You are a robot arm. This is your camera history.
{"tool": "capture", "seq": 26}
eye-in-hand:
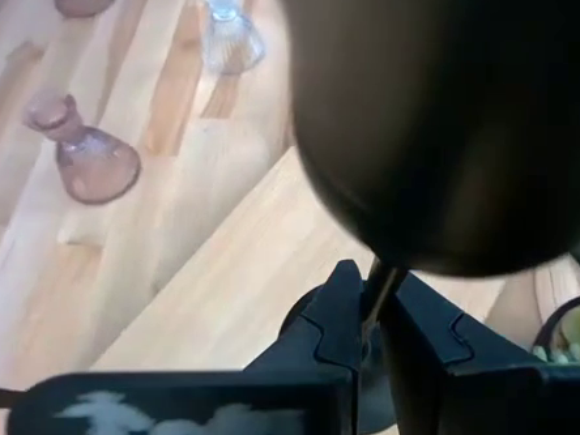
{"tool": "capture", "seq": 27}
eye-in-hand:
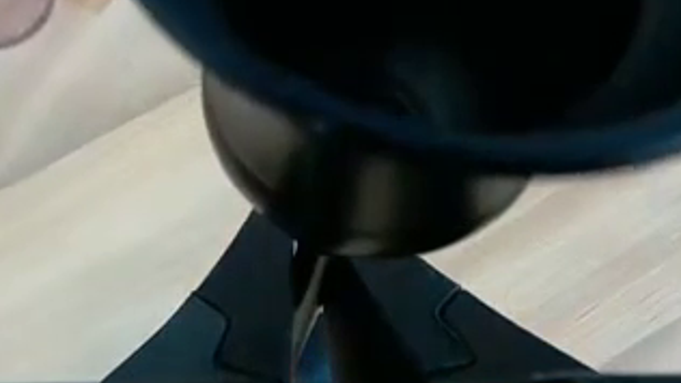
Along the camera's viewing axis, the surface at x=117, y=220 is 320 millimetres out.
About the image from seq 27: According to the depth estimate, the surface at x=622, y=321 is 312 millimetres from the camera.
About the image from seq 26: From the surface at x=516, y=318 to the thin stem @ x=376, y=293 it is 289 millimetres.
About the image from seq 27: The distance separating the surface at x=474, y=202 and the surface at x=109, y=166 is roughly 291 millimetres.
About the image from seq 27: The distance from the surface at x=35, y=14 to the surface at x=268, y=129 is 399 millimetres.
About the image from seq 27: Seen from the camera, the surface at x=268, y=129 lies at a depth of 62 millimetres.
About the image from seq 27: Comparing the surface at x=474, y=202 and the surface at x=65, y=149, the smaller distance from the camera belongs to the surface at x=474, y=202.
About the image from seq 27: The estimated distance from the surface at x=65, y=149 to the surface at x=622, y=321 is 288 millimetres.
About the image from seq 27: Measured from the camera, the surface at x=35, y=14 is 402 millimetres away.
